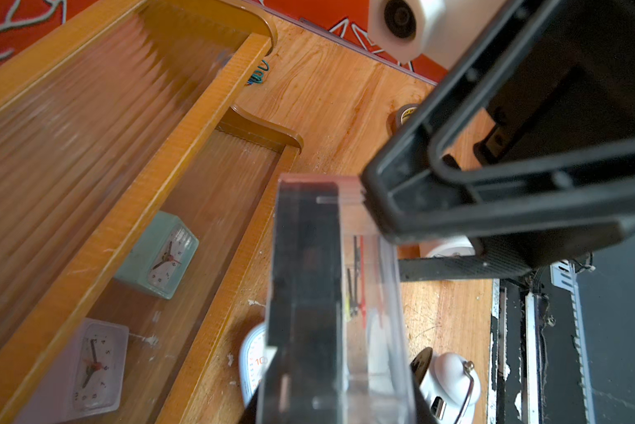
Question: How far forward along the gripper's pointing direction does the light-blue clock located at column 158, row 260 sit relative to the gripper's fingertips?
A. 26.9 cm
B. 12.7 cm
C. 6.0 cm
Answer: B

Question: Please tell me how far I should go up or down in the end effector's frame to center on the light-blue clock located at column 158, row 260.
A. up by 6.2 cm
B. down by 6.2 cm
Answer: B

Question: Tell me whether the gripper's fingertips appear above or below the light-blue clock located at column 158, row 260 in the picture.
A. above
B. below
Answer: B

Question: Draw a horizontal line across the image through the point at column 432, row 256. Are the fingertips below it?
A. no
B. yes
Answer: B

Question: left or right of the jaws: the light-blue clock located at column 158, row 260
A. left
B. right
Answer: A

